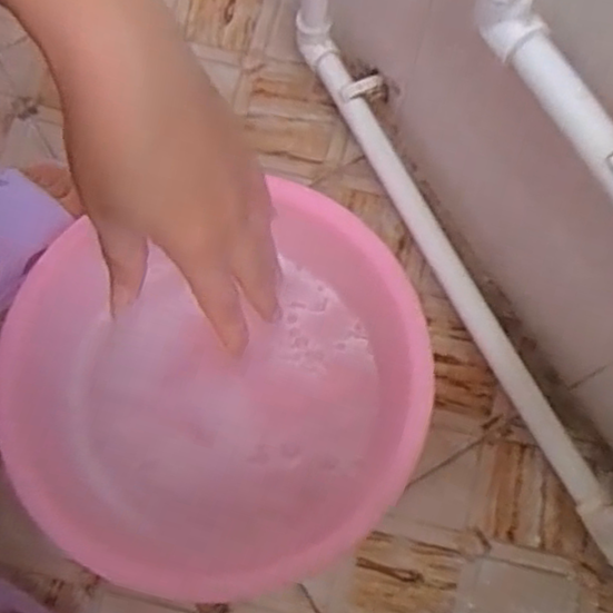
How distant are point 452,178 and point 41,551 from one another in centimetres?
49.9

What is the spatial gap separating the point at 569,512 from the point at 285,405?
0.893ft

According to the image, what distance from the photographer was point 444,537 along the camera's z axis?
2.135ft

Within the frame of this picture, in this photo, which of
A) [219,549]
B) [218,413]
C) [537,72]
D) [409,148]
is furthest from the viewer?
[409,148]

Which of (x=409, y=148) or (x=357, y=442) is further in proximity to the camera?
(x=409, y=148)

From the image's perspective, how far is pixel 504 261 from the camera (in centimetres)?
68.1

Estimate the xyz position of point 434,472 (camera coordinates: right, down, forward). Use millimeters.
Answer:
(116, 150, 667)

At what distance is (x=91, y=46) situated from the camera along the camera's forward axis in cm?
27.7

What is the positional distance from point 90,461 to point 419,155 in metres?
0.417

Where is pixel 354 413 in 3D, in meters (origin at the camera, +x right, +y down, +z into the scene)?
(0.043, 0.095, 0.656)

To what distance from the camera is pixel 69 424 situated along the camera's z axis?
63.3 centimetres

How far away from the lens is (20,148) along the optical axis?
768 millimetres

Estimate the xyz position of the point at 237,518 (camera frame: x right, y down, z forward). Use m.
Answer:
(-0.057, 0.177, 0.615)

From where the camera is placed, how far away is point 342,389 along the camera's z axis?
2.182 ft

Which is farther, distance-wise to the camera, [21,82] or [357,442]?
[21,82]

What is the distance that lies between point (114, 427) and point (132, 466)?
0.128 feet

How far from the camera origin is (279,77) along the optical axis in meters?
0.781

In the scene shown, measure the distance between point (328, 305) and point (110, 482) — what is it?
246mm

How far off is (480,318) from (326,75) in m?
0.276

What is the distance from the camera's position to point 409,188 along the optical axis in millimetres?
696

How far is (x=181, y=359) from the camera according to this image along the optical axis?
67.8 centimetres

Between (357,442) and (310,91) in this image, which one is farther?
(310,91)

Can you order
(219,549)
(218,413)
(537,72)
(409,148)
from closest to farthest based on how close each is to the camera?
(537,72), (219,549), (218,413), (409,148)
